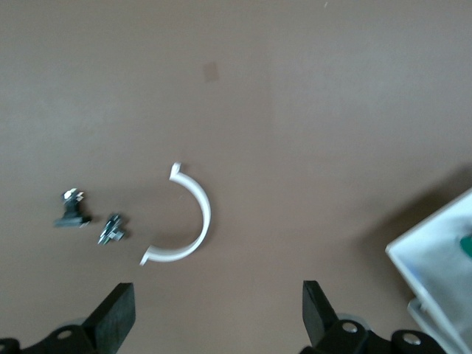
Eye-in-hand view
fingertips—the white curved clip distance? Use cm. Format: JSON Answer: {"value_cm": 39.7}
